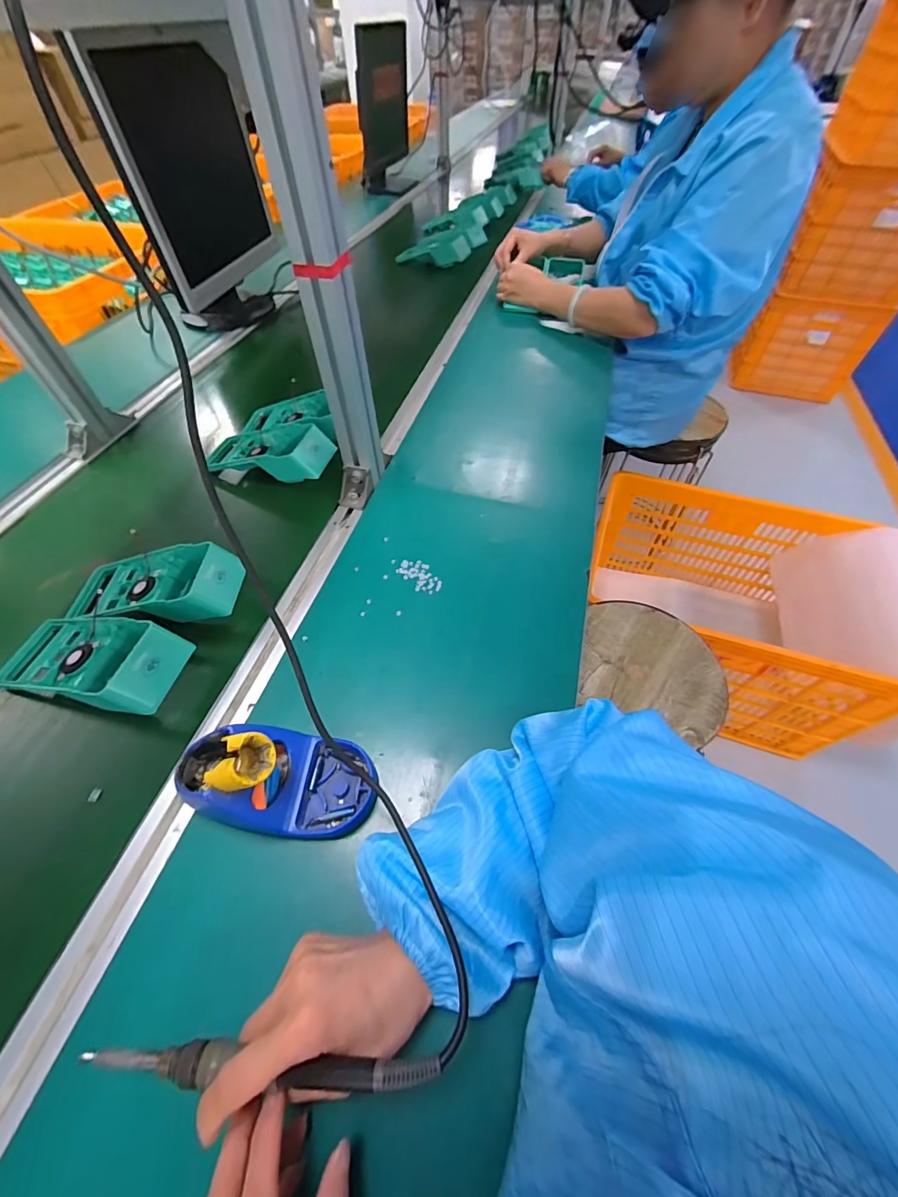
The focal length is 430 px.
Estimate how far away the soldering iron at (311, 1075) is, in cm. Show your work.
Edge pixels: (81, 1062), (438, 1062)
Real size parallel to the image plane ≈ 19.3 cm
Size in the image = 438 − 81 = 357 px
Depth = focal length × real size ÷ size in the image = 430 × 19.3 ÷ 357 = 23.2 cm
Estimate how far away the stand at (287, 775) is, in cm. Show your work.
Edge pixels: (179, 761), (374, 806)
Real size parallel to the image plane ≈ 15.8 cm
Size in the image = √((374 − 179)² + (806 − 761)²) = 200 px
Depth = focal length × real size ÷ size in the image = 430 × 15.8 ÷ 200 = 34.0 cm
